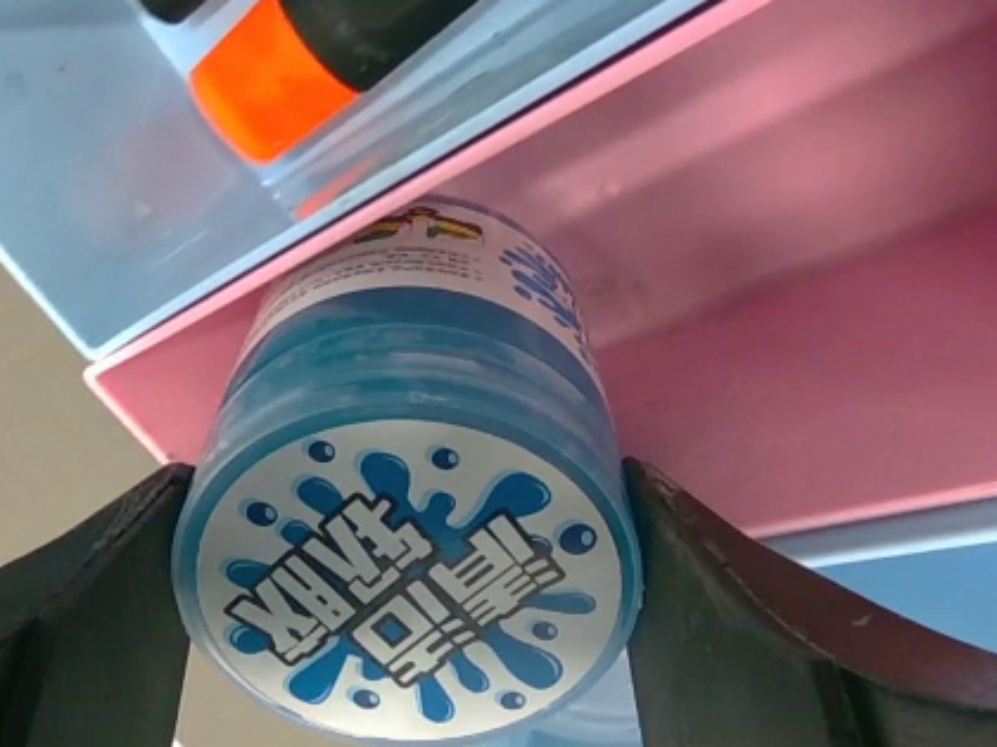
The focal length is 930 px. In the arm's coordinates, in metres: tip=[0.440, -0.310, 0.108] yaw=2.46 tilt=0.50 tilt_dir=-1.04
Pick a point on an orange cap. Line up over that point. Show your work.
Orange cap: pixel (264, 93)
Where the gripper would land: (407, 488)
Offset right in the picture ≈ -0.062 m
Offset up in the picture ≈ 0.032 m
Picture right, in the arm's axes = (cos(yaw), sin(yaw)) = (cos(2.46), sin(2.46)) = (-0.777, 0.630)
Picture up, in the arm's axes = (-sin(yaw), cos(yaw)) = (-0.630, -0.777)
Move = offset right × picture right + offset up × picture up = -0.062 × (-0.777, 0.630) + 0.032 × (-0.630, -0.777) = (0.028, -0.064) m
Target = tip + move = (0.440, -0.310) + (0.028, -0.064) = (0.468, -0.374) m
Distance to move = √(0.028² + (-0.064)²) = 0.070 m
Lined up already (within 0.02 m)? 0.070 ≥ 0.02, so no
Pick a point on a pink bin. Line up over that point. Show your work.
Pink bin: pixel (846, 212)
Where the gripper would land: (407, 488)
Offset right in the picture ≈ 0.049 m
Offset up in the picture ≈ 0.022 m
Picture right, in the arm's axes = (cos(yaw), sin(yaw)) = (cos(2.46), sin(2.46)) = (-0.777, 0.630)
Picture up, in the arm's axes = (-sin(yaw), cos(yaw)) = (-0.630, -0.777)
Move = offset right × picture right + offset up × picture up = 0.049 × (-0.777, 0.630) + 0.022 × (-0.630, -0.777) = (-0.052, 0.014) m
Target = tip + move = (0.440, -0.310) + (-0.052, 0.014) = (0.388, -0.296) m
Distance to move = √((-0.052)² + 0.014²) = 0.054 m
Lined up already (within 0.02 m)? 0.054 ≥ 0.02, so no
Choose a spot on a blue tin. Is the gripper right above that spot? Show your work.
Blue tin: pixel (407, 567)
Where the gripper would land: (407, 488)
Offset right in the picture ≈ 0.013 m
Offset up in the picture ≈ 0.016 m, ignoring height (the point only appears below the landing spot because of the viewpoint)
Picture right, in the arm's axes = (cos(yaw), sin(yaw)) = (cos(2.46), sin(2.46)) = (-0.777, 0.630)
Picture up, in the arm's axes = (-sin(yaw), cos(yaw)) = (-0.630, -0.777)
Move = offset right × picture right + offset up × picture up = 0.013 × (-0.777, 0.630) + 0.016 × (-0.630, -0.777) = (-0.020, -0.004) m
Target = tip + move = (0.440, -0.310) + (-0.020, -0.004) = (0.420, -0.314) m
Distance to move = √((-0.020)² + (-0.004)²) = 0.02040 m
Lined up (within 0.02 m)? 0.02040 ≥ 0.02, so no
